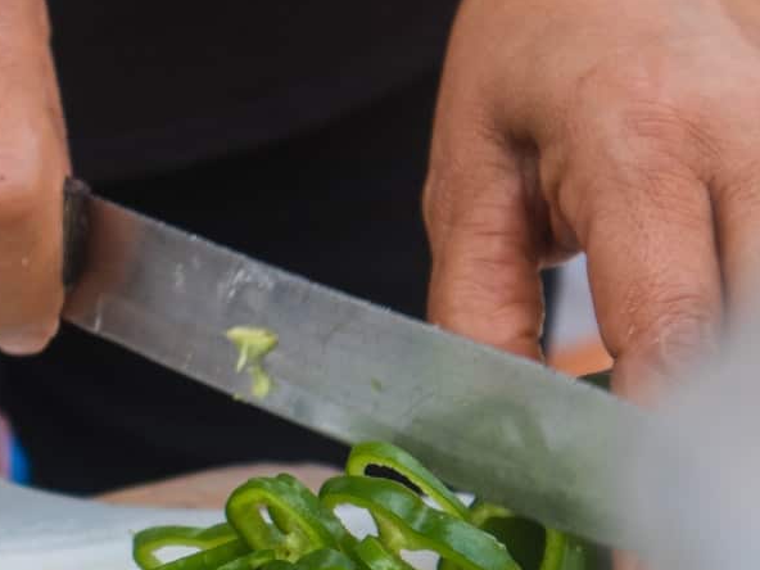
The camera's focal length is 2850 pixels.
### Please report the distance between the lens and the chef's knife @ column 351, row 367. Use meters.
approx. 0.728 m

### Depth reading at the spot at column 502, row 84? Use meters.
approx. 0.756 m

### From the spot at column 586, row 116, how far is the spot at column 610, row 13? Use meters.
approx. 0.032 m

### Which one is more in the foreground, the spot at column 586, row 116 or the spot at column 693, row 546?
the spot at column 693, row 546

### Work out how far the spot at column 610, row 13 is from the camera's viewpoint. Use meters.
approx. 0.740 m

